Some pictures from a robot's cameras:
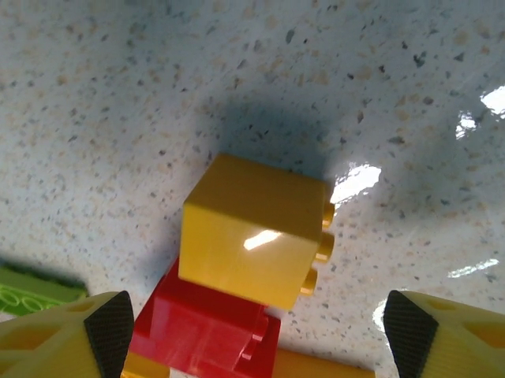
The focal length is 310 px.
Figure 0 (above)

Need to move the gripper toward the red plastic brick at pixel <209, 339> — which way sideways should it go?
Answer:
left
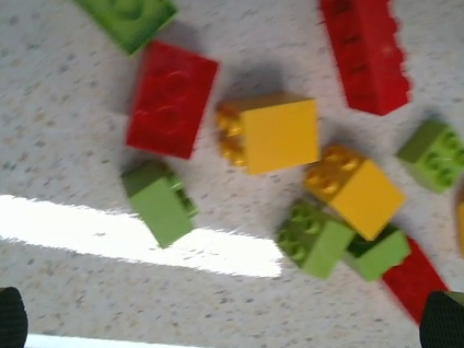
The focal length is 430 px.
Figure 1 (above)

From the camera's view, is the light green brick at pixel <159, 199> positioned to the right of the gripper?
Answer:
no
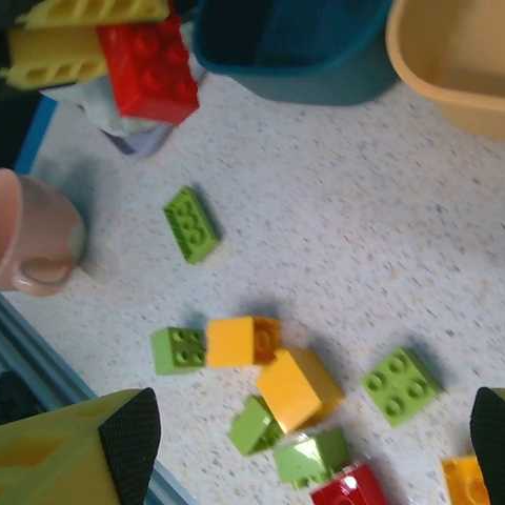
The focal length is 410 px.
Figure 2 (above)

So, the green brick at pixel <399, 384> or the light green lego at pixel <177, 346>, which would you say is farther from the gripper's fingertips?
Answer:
the light green lego
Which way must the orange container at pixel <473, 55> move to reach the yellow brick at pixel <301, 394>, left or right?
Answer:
left
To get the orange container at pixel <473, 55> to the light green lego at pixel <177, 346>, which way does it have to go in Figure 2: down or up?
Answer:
down
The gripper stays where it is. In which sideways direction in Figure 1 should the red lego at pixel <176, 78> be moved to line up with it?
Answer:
right
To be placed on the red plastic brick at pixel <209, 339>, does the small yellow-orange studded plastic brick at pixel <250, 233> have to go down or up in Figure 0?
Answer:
down
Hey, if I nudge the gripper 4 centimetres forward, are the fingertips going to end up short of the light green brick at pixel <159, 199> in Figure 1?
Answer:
yes
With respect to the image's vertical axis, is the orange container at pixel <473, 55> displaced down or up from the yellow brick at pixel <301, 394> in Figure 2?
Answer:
up
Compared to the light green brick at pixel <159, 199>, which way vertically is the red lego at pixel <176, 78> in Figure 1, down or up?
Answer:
up
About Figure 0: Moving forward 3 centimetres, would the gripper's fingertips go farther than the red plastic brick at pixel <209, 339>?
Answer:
yes
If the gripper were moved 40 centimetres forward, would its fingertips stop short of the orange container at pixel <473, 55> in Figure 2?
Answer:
no
